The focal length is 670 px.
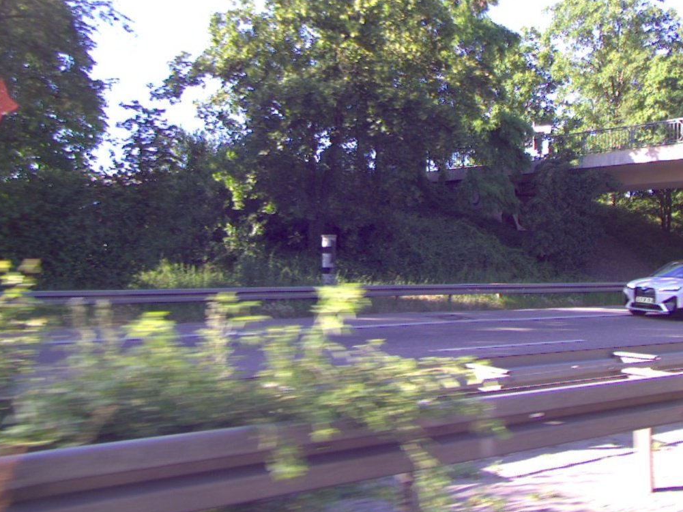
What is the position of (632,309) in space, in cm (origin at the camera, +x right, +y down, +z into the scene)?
(869, 155, 2011)

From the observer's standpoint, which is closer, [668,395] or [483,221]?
[668,395]

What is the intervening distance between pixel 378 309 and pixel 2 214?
1006cm

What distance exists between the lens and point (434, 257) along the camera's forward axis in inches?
984

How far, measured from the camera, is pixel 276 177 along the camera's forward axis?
990 inches

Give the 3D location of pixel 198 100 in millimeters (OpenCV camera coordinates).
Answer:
(-4385, -4586, 20499)

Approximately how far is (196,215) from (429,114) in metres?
9.38

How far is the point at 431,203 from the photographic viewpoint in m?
31.1

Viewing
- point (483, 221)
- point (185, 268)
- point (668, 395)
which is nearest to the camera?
point (668, 395)

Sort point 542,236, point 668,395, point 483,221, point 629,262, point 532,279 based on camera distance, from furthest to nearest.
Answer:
point 629,262
point 483,221
point 542,236
point 532,279
point 668,395

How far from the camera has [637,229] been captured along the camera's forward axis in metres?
37.0

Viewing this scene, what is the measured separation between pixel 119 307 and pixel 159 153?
17.1ft

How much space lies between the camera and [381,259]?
2416cm

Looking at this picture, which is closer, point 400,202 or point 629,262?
point 400,202

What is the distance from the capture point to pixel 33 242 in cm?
1753

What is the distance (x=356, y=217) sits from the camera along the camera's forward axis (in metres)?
24.0

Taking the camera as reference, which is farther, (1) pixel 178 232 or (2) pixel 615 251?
(2) pixel 615 251

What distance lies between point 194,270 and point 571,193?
16.6 meters

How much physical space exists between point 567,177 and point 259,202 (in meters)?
14.3

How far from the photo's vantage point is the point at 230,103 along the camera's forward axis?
2141 centimetres

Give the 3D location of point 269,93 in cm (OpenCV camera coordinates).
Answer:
(-194, -414, 1779)

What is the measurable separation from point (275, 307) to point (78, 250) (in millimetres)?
5537

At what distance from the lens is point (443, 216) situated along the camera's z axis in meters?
28.4
